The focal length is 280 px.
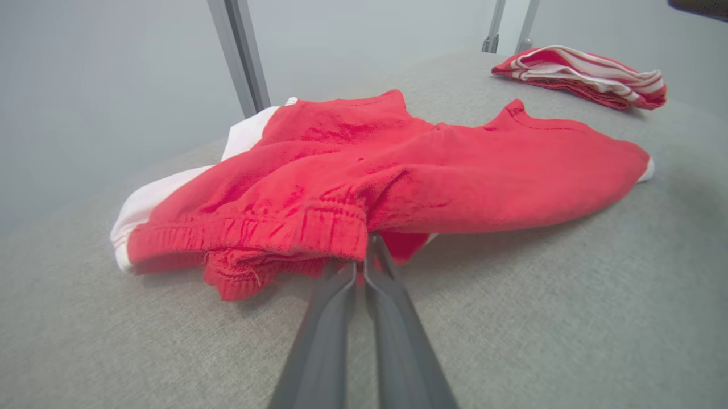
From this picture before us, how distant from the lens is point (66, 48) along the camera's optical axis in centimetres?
34.6

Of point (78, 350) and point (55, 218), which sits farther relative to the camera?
point (55, 218)

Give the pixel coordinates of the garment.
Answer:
[398,170]

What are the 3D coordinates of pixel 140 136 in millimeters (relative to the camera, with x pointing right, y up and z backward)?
(-369, 104, -457)

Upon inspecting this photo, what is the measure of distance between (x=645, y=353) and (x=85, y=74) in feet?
2.097

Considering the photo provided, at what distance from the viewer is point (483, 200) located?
13.9 centimetres

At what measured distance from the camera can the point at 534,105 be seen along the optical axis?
0.335 meters

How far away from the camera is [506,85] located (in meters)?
0.381

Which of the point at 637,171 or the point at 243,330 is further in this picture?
the point at 637,171

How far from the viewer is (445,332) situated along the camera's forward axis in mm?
143

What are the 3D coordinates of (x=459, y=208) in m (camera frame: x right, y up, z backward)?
(0.045, -0.005, -0.130)

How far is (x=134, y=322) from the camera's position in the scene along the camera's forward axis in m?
0.149

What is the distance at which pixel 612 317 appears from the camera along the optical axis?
0.500 feet

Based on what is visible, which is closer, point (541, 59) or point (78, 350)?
point (78, 350)

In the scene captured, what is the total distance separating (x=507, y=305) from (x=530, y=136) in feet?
0.561

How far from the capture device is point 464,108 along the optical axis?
0.331 meters

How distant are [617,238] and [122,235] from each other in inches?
12.36

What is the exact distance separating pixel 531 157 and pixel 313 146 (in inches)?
6.77
